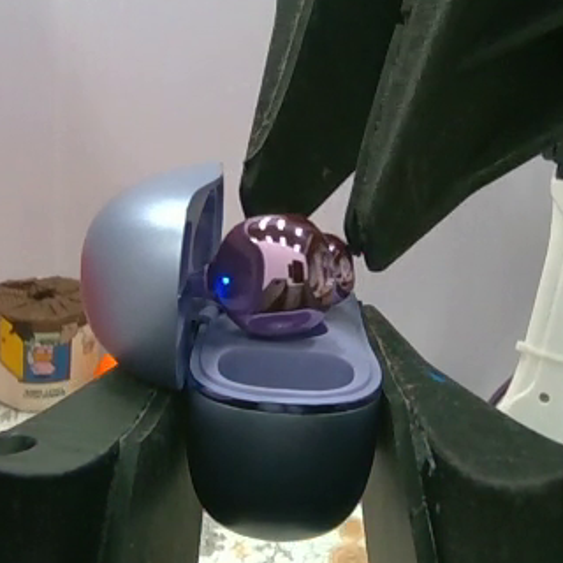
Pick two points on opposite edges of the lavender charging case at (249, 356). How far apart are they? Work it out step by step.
Actual size ≈ 5.3 cm
Edges: (141, 183), (349, 514)
Apparent size = √((349 − 141)² + (514 − 183)²) = 391 px
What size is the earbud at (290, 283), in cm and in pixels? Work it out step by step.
Actual size ≈ 2.0 cm
Edges: (234, 228), (323, 316)
Apparent size = √((323 − 234)² + (316 − 228)²) = 125 px
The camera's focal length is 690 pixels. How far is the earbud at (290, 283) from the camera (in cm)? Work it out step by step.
Depth = focal length × actual size / apparent size = 690 × 2.0 / 125 = 11.0 cm
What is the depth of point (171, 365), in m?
0.091
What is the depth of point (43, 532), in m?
0.048
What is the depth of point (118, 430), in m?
0.080
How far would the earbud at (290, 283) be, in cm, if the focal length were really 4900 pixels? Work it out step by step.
Depth = focal length × actual size / apparent size = 4900 × 2.0 / 125 = 78.4 cm
